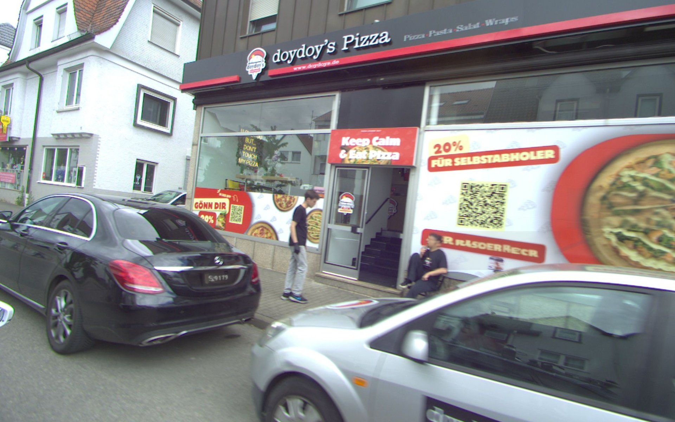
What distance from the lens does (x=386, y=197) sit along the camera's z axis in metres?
9.34

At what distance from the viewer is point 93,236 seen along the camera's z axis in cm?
324

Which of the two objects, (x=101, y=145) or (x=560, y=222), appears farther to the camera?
(x=101, y=145)

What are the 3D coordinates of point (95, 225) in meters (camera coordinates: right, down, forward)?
(-2.39, 0.05, 3.40)

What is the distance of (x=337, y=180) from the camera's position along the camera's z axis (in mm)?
7071

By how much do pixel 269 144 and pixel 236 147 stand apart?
1.25 meters

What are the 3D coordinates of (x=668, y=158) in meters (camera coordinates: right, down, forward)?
(4.19, -0.76, 4.41)

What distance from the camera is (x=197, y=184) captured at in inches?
367

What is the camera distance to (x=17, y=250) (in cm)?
377

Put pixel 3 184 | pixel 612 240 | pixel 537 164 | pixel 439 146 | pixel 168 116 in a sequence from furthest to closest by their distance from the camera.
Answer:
pixel 3 184
pixel 168 116
pixel 439 146
pixel 537 164
pixel 612 240

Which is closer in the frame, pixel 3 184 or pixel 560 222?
pixel 560 222

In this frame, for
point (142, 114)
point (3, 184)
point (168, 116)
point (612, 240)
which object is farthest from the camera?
point (3, 184)

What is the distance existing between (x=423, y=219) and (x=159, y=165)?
41.7 ft

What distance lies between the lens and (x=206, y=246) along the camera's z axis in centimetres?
356

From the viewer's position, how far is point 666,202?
14.5 ft

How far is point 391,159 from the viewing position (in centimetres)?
624

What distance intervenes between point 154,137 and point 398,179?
10750 millimetres

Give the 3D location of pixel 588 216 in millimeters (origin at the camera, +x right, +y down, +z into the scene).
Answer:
(3490, -53, 4850)

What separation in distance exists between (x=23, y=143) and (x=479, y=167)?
20.0 meters

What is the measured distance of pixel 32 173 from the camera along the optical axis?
15.2 m

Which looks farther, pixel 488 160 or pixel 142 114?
pixel 142 114

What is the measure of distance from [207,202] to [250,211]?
1606 millimetres

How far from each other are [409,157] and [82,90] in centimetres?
1297
